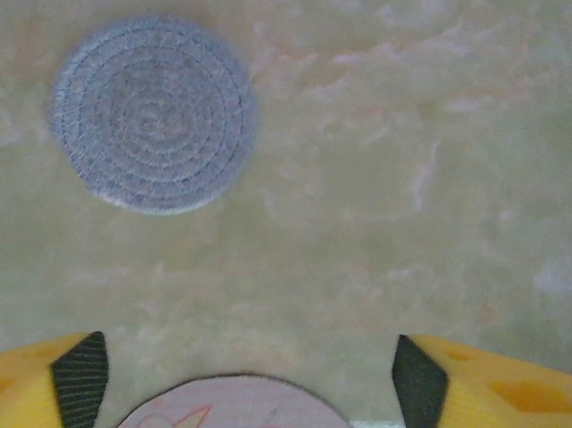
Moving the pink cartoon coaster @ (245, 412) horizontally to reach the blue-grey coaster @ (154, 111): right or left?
left
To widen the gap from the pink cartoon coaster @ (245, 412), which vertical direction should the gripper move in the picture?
up
